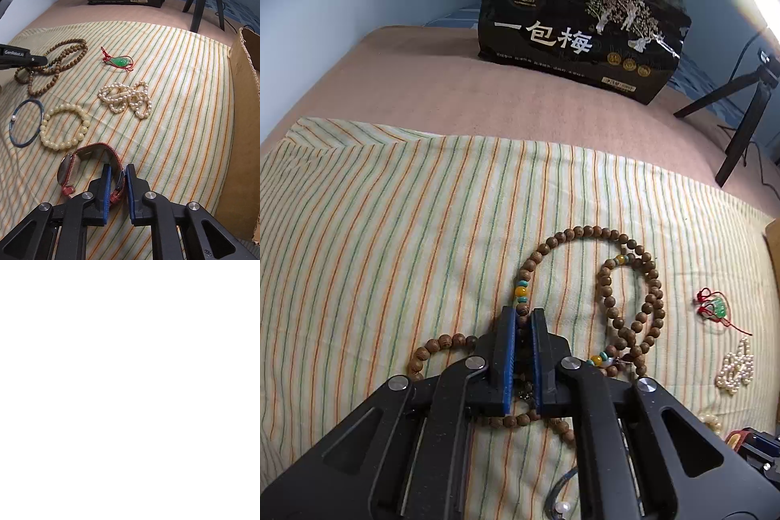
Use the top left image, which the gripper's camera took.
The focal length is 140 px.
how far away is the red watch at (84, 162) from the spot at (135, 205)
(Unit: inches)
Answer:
2.8 inches
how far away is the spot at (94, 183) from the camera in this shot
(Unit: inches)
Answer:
3.6 inches
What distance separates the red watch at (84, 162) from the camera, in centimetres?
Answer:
12.6 centimetres
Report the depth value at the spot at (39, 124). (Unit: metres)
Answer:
0.147 metres
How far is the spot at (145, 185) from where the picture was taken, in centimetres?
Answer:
9.1 centimetres
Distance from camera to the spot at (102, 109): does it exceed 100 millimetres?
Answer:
yes
